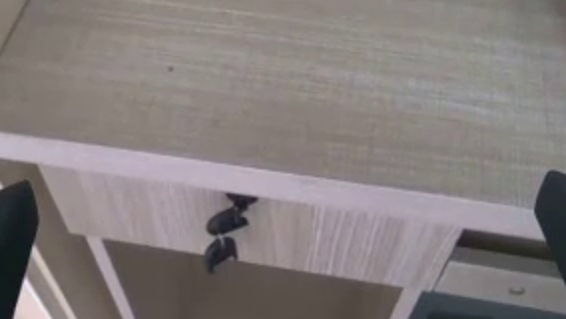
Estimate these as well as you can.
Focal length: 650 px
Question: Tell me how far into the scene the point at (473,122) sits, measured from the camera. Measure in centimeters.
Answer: 40.3

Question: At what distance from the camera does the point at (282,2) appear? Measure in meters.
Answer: 0.461

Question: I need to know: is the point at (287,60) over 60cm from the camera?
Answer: no

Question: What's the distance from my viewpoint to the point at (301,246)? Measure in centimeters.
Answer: 45.9

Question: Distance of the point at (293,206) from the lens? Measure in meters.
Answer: 0.418

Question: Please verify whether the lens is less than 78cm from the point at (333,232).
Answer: yes

